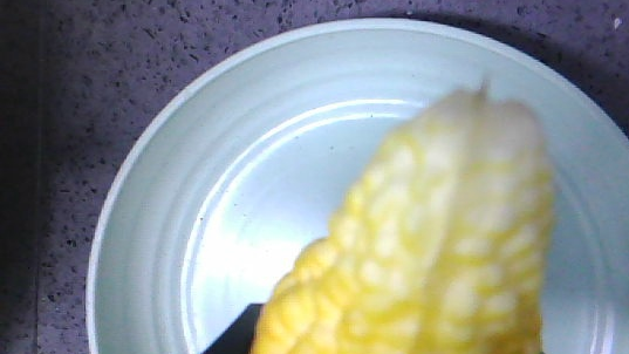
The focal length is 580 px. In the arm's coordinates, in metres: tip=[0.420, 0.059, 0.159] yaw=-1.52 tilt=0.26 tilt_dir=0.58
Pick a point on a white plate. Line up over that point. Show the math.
White plate: at (236, 176)
Spot straight below the gripper: (374, 346)
Offset right in the image ~ -0.061 m
Offset up in the image ~ 0.024 m
Image right, in the arm's axes = (cos(yaw), sin(yaw)) = (cos(-1.52), sin(-1.52)) = (0.051, -0.999)
Image up, in the arm's axes = (-sin(yaw), cos(yaw)) = (0.999, 0.051)
Move = offset right * image right + offset up * image up = -0.061 * (0.051, -0.999) + 0.024 * (0.999, 0.051) = (0.021, 0.062) m
New position = tip + move = (0.420, 0.059) + (0.021, 0.062) = (0.441, 0.121) m
Length of the move = sqrt(0.021**2 + 0.062**2) = 0.065 m
Lined up before moving (within 0.02 m)? 0.065 >= 0.02, so no
